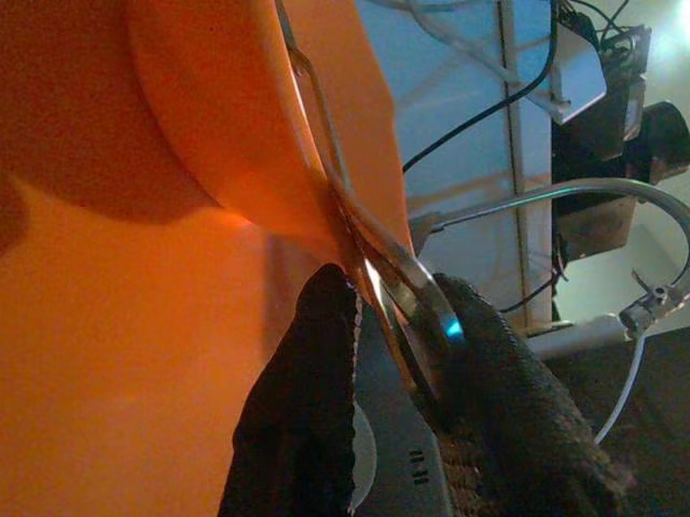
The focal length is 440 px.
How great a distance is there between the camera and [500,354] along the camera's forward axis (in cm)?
6.6

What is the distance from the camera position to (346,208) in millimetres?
84

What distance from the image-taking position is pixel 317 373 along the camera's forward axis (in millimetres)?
69

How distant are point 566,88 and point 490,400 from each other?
465 mm

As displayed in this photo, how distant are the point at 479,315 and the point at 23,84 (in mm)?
107

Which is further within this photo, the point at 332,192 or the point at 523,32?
the point at 523,32

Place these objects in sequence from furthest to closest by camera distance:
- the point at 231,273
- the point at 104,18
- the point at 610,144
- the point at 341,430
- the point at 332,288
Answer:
the point at 610,144
the point at 231,273
the point at 104,18
the point at 332,288
the point at 341,430

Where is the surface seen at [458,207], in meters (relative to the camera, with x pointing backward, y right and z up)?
(-0.586, 0.150, 0.071)

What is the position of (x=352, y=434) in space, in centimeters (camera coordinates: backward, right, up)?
(-6.6, 0.1, -2.7)

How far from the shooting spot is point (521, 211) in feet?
1.96

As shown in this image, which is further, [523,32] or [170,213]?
[523,32]

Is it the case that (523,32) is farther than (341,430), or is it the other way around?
(523,32)

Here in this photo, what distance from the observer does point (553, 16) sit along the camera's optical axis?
406 mm

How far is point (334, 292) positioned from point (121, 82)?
0.286ft

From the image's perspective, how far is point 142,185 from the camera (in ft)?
0.40

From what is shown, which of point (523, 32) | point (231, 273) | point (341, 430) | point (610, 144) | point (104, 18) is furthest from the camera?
point (610, 144)

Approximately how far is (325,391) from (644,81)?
2.335ft

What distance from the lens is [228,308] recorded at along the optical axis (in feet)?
0.50

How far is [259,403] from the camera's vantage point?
0.220 feet

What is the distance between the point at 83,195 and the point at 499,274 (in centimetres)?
66.6

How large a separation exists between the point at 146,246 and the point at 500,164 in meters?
0.49

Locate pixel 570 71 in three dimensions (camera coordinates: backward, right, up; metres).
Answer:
(-0.426, 0.221, 0.187)

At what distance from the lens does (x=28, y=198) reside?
93mm
